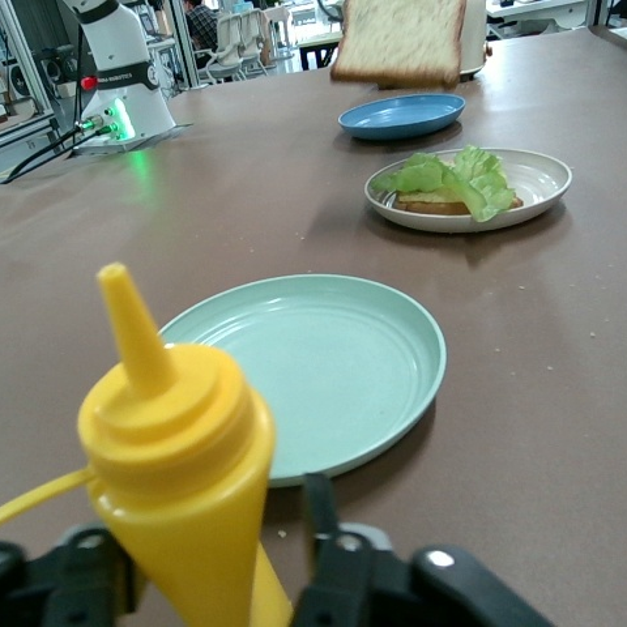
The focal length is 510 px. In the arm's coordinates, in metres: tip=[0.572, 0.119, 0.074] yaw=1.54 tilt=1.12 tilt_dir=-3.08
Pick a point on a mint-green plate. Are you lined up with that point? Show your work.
Mint-green plate: pixel (342, 353)
Spot straight below the gripper: (281, 623)
Gap right in the picture ≈ 0.048 m
Gap up in the picture ≈ 0.169 m
Picture right, in the arm's axes = (cos(yaw), sin(yaw)) = (cos(1.54), sin(1.54)) = (0.031, 1.000)
Picture up, in the arm's axes = (-sin(yaw), cos(yaw)) = (-1.000, 0.031)
Move = gap right · picture right + gap up · picture up = 0.048 · (0.031, 1.000) + 0.169 · (-1.000, 0.031) = (-0.168, 0.053) m
New position = tip + move = (0.572, 0.119) + (-0.168, 0.053) = (0.404, 0.172) m
Distance to move = √((-0.168)² + 0.053²) = 0.176 m
Lined up (within 0.02 m)? 0.176 ≥ 0.02, so no
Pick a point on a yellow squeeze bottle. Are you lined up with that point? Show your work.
Yellow squeeze bottle: pixel (178, 434)
Spot straight below the gripper: (281, 623)
Gap right in the picture ≈ 0.005 m, ignoring height (the point only appears left of the landing spot because of the viewpoint)
Gap up in the picture ≈ -0.035 m, ignoring height (the point only appears above the landing spot because of the viewpoint)
Picture right, in the arm's axes = (cos(yaw), sin(yaw)) = (cos(1.54), sin(1.54)) = (0.031, 1.000)
Picture up, in the arm's axes = (-sin(yaw), cos(yaw)) = (-1.000, 0.031)
Move = gap right · picture right + gap up · picture up = 0.005 · (0.031, 1.000) + (-0.035) · (-1.000, 0.031) = (0.035, 0.004) m
New position = tip + move = (0.572, 0.119) + (0.035, 0.004) = (0.607, 0.123) m
Distance to move = √(0.035² + 0.004²) = 0.035 m
Lined up (within 0.02 m)? 0.035 ≥ 0.02, so no
